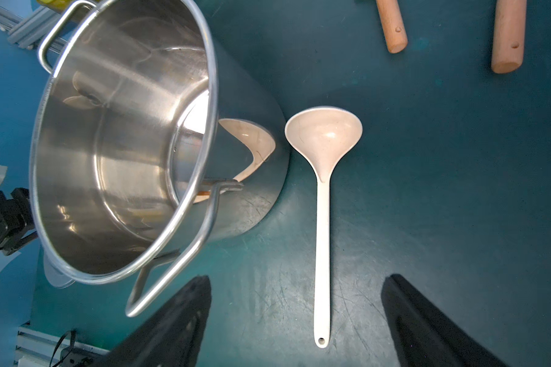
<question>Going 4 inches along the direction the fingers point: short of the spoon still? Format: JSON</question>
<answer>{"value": true}</answer>
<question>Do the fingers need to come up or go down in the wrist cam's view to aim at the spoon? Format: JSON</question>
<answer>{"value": "up"}</answer>
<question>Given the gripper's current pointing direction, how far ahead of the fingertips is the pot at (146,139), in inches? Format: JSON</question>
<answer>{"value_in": 10.7}</answer>
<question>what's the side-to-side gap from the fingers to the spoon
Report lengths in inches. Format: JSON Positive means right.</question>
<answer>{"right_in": 1.5}</answer>
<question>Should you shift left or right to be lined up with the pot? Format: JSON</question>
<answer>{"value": "left"}</answer>
